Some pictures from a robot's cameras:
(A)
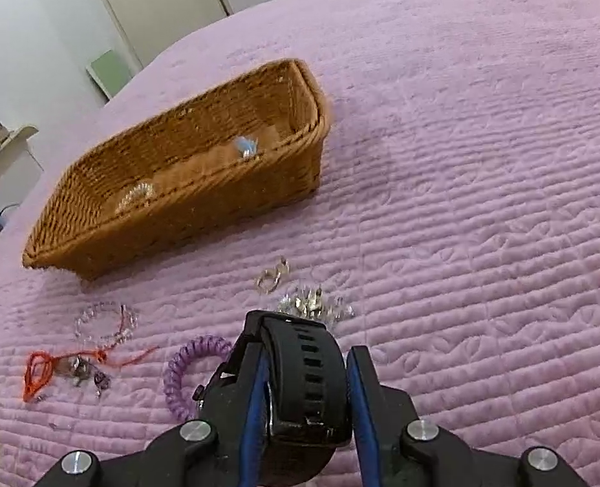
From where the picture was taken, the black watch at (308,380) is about 4 inches away.
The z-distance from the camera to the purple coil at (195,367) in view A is 9 inches.
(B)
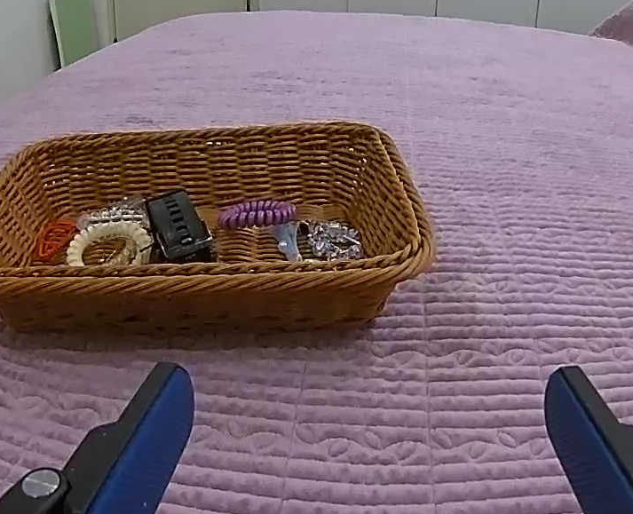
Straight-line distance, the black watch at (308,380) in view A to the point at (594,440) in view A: 5 inches.
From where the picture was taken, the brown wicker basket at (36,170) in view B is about 15 inches away.
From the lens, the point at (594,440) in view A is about 5 inches away.
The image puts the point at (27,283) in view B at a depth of 10 inches.
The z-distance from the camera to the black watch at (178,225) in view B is 11 inches.
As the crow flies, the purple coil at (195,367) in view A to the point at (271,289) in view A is 3 inches.
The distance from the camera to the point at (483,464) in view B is 9 inches.
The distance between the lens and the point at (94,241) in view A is 10 inches.
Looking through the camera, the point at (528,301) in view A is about 7 inches away.
